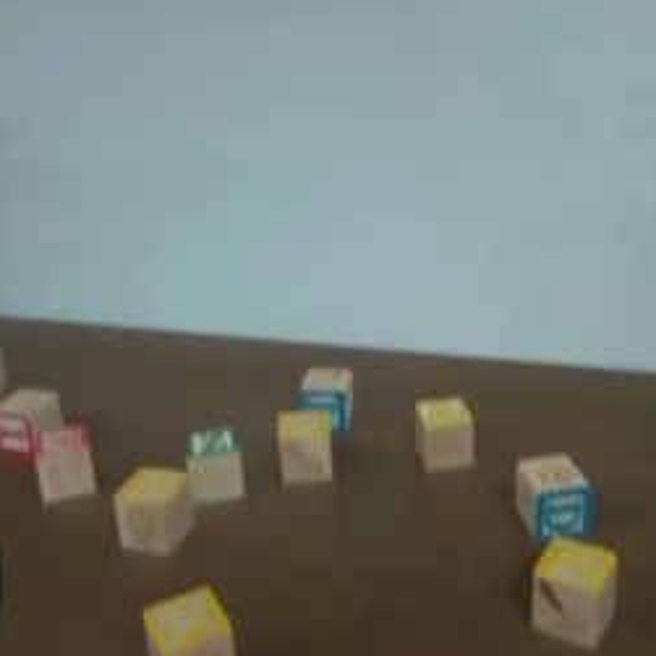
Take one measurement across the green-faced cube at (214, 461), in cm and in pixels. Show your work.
True span ~ 4.0 cm
Opposite edges: (211, 432), (219, 500)
Apparent span = sqrt((219 - 211)**2 + (500 - 432)**2) = 68 px
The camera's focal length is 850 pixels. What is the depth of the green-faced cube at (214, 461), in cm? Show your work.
Distance = focal length * true span / apparent span = 850 * 4.0 / 68 = 50.0 cm
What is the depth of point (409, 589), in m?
0.43
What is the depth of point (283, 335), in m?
0.72
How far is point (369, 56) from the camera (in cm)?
63.0
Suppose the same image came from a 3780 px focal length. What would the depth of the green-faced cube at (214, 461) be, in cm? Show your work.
Distance = focal length * true span / apparent span = 3780 * 4.0 / 68 = 222.4 cm
